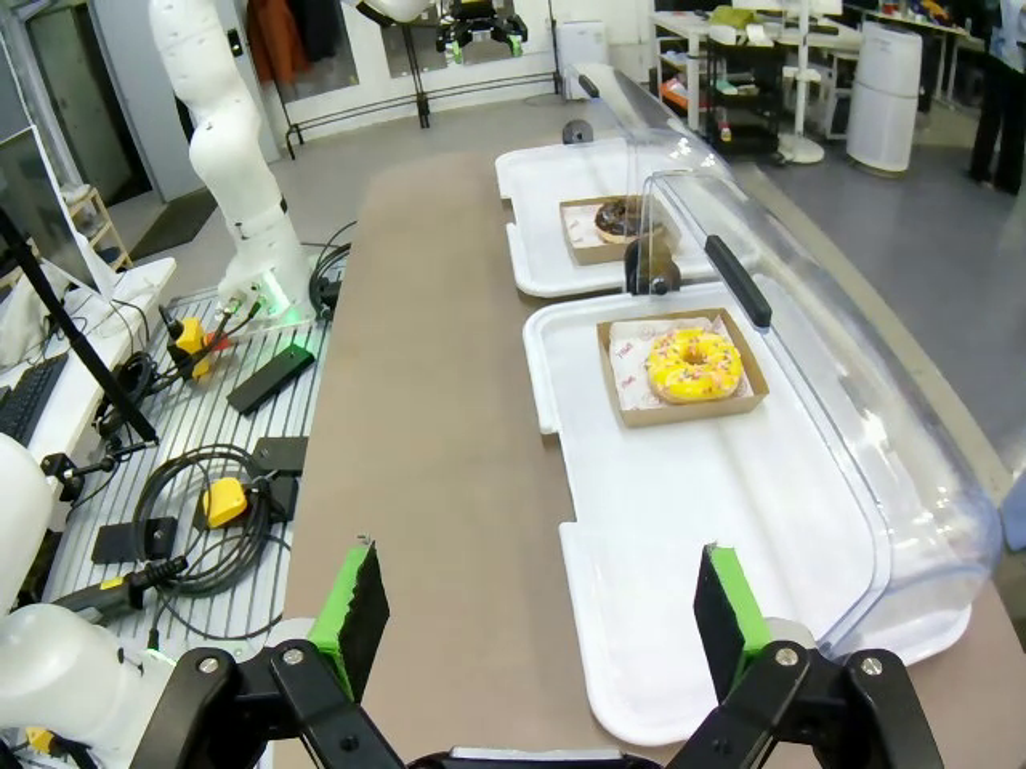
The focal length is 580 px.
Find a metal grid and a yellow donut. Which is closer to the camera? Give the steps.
Metal grid: pixel (189, 415), depth ≈ 85.9 cm
Yellow donut: pixel (693, 364), depth ≈ 54.1 cm
Compare the depths: 54.1 < 85.9
Closer to the camera: yellow donut
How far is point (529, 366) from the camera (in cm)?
57.1
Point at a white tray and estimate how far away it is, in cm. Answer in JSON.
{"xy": [754, 484], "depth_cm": 46.4}
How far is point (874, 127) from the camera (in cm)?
255.5
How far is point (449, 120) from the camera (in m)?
3.580
